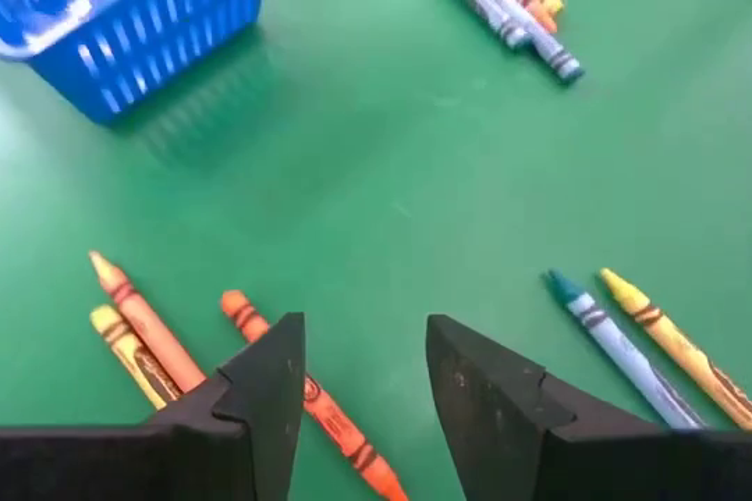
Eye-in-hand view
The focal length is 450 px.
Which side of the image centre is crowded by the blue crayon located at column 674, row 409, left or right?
Right
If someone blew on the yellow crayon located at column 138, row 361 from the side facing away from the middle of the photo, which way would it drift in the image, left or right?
Right
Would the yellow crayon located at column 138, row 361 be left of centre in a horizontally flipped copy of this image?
No
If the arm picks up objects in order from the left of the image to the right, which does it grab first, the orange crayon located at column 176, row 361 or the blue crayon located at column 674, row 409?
The orange crayon
